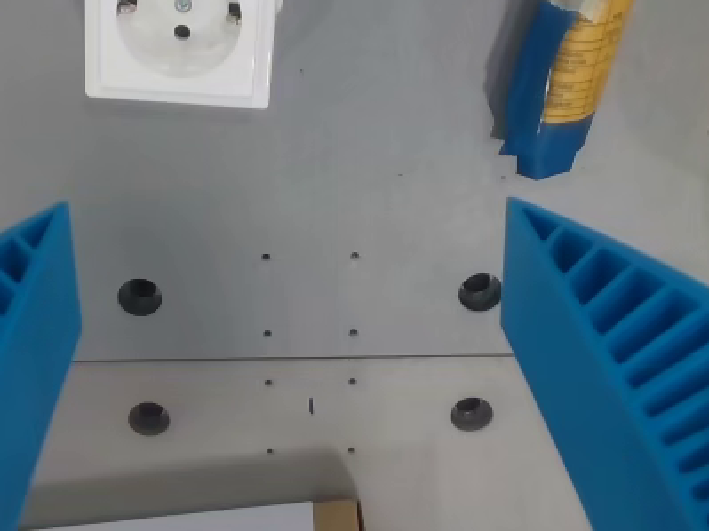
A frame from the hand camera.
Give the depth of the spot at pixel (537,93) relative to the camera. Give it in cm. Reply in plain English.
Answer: The camera is 37.7 centimetres from the spot at pixel (537,93).
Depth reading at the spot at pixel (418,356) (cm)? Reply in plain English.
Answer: About 46.6 centimetres.
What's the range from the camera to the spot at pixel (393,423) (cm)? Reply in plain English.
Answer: It's roughly 48.1 centimetres from the lens.
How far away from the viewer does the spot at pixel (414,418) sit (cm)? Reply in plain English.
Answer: It's 48.0 centimetres away.
